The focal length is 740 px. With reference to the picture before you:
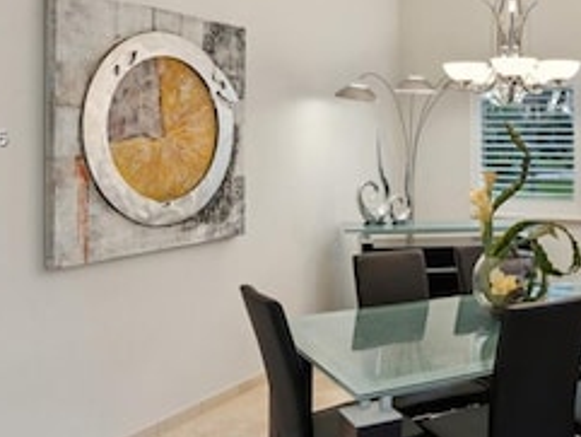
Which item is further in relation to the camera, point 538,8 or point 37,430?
point 538,8

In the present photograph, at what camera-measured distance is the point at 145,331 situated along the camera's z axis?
13.0 feet

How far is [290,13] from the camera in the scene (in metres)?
4.74

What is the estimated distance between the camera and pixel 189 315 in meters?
4.20

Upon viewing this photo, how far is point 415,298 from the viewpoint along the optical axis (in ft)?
12.3

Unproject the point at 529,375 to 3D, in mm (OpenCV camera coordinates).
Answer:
(745, 490, 2270)

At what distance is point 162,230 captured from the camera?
12.9ft

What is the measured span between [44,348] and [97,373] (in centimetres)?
32

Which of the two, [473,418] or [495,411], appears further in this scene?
[473,418]

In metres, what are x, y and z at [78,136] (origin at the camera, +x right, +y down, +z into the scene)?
(-0.87, -0.37, 3.50)

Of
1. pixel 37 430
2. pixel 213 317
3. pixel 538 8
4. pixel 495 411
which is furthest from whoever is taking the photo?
pixel 538 8

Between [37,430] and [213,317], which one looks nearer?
[37,430]

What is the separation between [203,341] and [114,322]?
0.63m

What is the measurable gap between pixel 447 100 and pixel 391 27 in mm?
736

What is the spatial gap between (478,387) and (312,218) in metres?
2.13

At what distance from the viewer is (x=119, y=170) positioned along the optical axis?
12.1 feet

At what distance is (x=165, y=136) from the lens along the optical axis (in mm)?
3885

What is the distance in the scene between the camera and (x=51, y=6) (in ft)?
11.0

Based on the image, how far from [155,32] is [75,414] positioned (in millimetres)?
1764

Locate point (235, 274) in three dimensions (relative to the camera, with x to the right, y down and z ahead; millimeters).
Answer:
(-272, 299, 4467)

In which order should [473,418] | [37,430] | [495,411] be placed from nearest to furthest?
1. [495,411]
2. [473,418]
3. [37,430]

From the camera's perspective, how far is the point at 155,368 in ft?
13.2

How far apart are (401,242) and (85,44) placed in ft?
9.34
